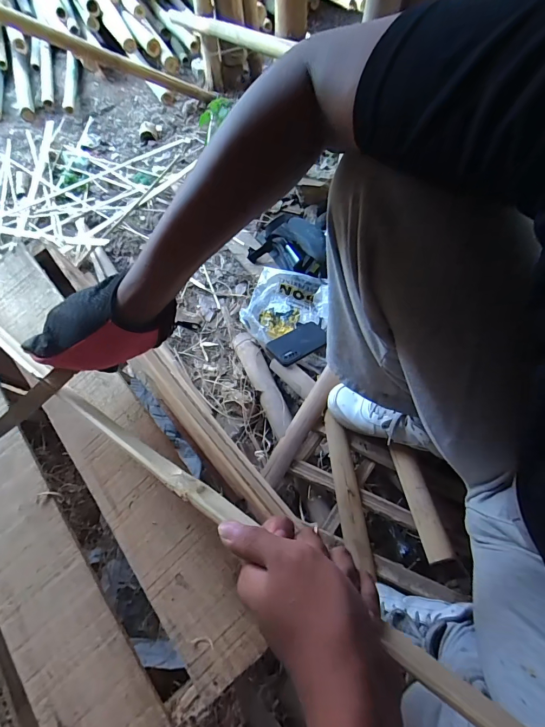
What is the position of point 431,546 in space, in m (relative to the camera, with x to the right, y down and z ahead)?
(0.254, 0.292, 0.578)

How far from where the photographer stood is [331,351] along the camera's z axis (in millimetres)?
546

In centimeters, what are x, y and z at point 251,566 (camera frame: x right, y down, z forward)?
(-1.4, 13.2, 23.6)

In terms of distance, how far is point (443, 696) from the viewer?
0.20 meters

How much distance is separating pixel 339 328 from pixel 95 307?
30.5 cm

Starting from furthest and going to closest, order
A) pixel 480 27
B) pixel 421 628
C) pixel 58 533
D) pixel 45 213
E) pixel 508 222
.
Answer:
pixel 45 213, pixel 421 628, pixel 58 533, pixel 508 222, pixel 480 27

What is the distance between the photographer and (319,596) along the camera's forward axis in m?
0.20

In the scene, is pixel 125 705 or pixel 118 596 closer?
pixel 125 705

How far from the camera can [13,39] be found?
1.64 meters

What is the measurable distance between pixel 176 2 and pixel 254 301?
1.75 metres

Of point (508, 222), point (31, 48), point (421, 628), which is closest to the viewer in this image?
point (508, 222)

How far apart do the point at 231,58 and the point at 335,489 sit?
1.60 meters

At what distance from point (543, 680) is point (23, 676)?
0.41m

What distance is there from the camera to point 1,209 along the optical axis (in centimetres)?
121.5

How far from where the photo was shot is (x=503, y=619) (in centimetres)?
32.3

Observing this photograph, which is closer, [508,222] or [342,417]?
[508,222]

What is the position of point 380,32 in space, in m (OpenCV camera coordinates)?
(0.082, -0.252, 0.275)

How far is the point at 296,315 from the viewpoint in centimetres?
93.4

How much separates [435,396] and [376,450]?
1.152 feet

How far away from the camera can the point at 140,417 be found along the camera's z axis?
39.1 cm

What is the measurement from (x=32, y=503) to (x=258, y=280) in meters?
0.76

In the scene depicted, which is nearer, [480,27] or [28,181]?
[480,27]

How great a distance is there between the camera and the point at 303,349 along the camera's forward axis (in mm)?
848
